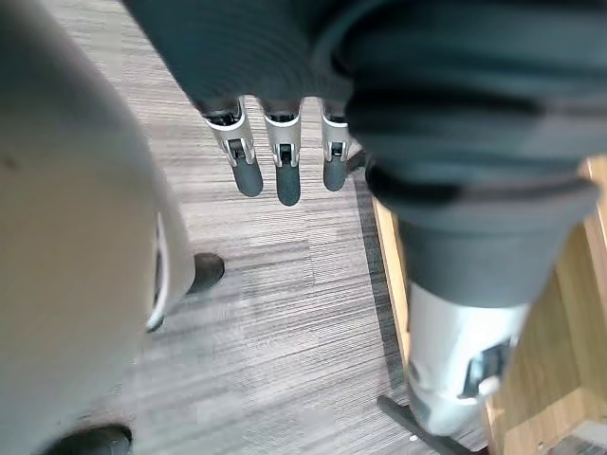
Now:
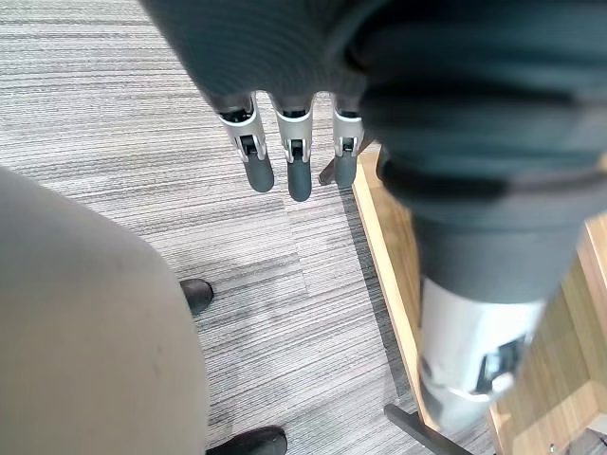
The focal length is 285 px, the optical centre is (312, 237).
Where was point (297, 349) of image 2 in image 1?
[298, 333]
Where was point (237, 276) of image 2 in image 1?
[249, 255]
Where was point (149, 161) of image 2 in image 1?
[175, 135]
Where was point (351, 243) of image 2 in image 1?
[360, 236]
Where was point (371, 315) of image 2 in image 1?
[372, 308]
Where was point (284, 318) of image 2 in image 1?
[289, 302]
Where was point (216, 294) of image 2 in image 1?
[227, 270]
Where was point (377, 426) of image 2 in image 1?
[369, 415]
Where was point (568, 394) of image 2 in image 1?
[560, 397]
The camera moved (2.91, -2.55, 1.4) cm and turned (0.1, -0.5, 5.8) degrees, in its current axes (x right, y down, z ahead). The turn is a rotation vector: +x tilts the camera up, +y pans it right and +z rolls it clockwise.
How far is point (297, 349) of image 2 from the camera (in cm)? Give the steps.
Same point in image 1: (298, 333)
Lens distortion: small
With the camera's turn undone = (298, 333) rotated by (-0.1, 0.5, -5.8) degrees = (310, 334)
Parallax in y = 334 - 349 = -15 px
Pixels from centre = 334 - 237 = 97 px
Depth = (focal length * move down - pixels from centre * move ahead) / parallax = (285 * (-2.55) - 97 * 1.4) / (-15) = (-726.75 - 135.8) / (-15) = -862.55 / (-15) = 57.5 cm
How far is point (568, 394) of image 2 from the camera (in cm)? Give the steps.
Same point in image 1: (560, 397)
Lens distortion: small
With the camera's turn undone = (560, 397) rotated by (-0.1, 0.5, -5.8) degrees = (580, 373)
Parallax in y = 373 - 394 = -21 px
Pixels from centre = 373 - 237 = 136 px
Depth = (focal length * move down - pixels from centre * move ahead) / parallax = (285 * (-2.55) - 136 * 1.4) / (-21) = (-726.75 - 190.4) / (-21) = -917.15 / (-21) = 43.7 cm
